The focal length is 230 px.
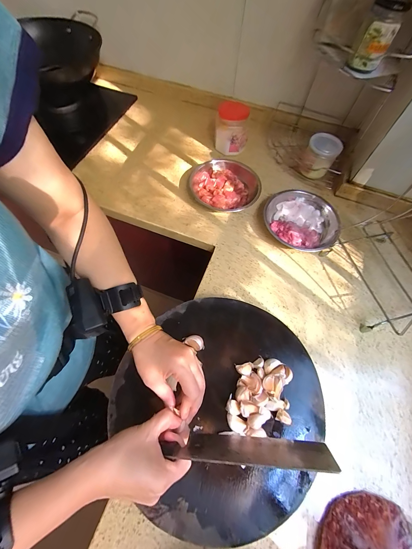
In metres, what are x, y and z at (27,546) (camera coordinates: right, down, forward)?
(-0.156, 0.237, 0.202)

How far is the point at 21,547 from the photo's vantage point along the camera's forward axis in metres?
0.199

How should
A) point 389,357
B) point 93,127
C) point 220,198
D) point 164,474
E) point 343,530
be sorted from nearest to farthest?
point 164,474 < point 343,530 < point 389,357 < point 220,198 < point 93,127

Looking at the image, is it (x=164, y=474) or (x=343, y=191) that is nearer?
(x=164, y=474)

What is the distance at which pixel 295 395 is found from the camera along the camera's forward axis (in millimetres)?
419

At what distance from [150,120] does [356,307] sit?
0.889m

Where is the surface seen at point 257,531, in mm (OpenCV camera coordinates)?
(76, 378, 343)

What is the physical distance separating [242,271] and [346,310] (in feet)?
0.837

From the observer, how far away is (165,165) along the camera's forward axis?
0.720m

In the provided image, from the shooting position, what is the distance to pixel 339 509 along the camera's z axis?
1.244ft

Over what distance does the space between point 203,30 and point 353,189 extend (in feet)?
2.975

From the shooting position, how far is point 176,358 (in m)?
0.299

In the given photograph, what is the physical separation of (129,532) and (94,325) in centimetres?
34.4

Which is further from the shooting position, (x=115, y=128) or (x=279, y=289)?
(x=115, y=128)

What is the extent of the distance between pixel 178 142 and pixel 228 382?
2.415ft

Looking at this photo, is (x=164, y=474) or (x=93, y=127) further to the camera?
(x=93, y=127)

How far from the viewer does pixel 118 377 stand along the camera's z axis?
411 mm

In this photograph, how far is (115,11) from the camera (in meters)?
1.046

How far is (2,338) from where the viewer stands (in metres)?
0.193

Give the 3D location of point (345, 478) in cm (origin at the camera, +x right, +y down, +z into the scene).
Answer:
(24.3, 35.5, 40.4)

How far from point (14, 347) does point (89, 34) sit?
977 mm

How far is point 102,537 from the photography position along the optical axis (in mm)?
357

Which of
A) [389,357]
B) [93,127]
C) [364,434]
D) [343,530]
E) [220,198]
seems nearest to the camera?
[343,530]
